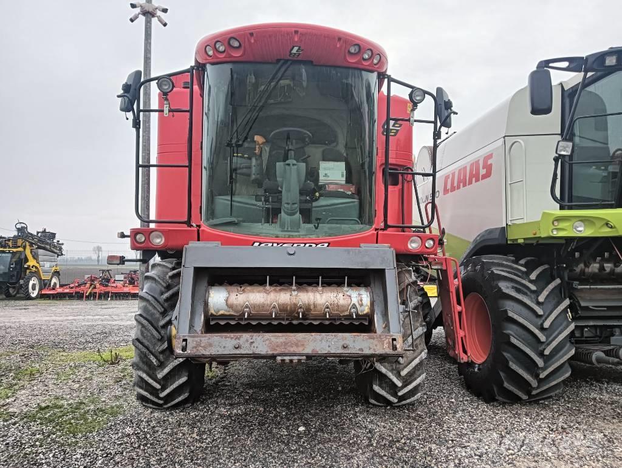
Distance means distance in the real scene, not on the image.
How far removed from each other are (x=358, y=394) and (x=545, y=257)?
2.03 m

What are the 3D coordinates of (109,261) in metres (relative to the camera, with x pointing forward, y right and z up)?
(4.23, -1.82, -0.25)

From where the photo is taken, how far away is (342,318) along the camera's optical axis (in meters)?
3.24

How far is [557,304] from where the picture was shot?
3.71m

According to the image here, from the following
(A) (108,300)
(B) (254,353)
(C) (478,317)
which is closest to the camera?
(B) (254,353)

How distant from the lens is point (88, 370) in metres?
5.09

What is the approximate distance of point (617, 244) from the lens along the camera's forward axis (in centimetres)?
380

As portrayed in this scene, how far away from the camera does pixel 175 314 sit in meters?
3.07

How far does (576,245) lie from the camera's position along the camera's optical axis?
383 centimetres

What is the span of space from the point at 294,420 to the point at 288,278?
106 cm

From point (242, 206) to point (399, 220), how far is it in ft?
5.73

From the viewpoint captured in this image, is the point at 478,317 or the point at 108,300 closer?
the point at 478,317

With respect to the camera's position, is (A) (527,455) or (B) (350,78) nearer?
(A) (527,455)

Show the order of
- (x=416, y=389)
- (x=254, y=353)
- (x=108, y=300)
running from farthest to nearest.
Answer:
(x=108, y=300) > (x=416, y=389) > (x=254, y=353)

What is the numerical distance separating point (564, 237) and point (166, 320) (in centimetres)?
309

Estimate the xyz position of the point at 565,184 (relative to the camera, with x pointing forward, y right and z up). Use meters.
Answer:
(4.52, 2.45, 0.48)

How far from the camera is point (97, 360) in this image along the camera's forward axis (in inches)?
222

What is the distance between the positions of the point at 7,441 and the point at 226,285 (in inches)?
70.4

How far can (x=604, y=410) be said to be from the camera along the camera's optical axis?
12.3 feet

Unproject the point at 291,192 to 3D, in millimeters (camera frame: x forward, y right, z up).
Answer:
(3850, -157, 345)

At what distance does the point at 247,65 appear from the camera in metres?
3.76

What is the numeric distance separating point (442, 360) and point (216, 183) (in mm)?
3538

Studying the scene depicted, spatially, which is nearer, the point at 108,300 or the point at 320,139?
the point at 320,139
